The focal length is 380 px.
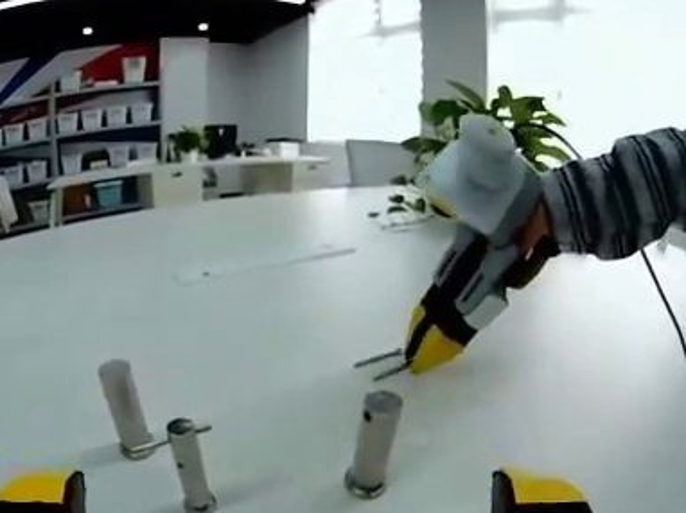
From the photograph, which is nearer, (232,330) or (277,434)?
(277,434)

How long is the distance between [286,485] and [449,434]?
120 millimetres

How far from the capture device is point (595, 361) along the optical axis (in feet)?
1.13

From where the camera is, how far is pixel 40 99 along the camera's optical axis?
3.43m

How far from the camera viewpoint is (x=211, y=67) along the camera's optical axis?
192.30 inches

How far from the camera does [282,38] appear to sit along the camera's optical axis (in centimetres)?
455.1

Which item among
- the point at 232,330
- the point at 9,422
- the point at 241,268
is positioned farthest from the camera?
the point at 241,268

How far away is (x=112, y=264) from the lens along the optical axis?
1.729 ft

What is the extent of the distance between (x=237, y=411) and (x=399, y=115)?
348.9 cm

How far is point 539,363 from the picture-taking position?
0.34 m

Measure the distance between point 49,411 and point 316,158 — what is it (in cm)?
336.6

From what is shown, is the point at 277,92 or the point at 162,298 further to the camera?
the point at 277,92

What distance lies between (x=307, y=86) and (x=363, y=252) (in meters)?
4.23

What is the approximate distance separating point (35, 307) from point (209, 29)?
573.9 centimetres

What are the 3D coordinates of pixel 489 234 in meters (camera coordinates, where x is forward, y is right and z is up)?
(0.252, 0.102, 0.018)

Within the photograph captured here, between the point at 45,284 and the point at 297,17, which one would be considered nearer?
the point at 45,284

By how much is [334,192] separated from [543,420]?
1.11 m

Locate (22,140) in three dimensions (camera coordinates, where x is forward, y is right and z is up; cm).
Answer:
(333.5, -383.7, 165.2)

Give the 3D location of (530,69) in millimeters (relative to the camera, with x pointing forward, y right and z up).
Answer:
(2281, 1392, 1380)

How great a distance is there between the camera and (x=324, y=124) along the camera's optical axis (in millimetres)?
4225

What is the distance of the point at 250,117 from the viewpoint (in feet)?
17.72

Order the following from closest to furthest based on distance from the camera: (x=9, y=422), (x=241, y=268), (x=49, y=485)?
(x=49, y=485) < (x=9, y=422) < (x=241, y=268)

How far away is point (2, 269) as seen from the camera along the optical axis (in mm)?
493
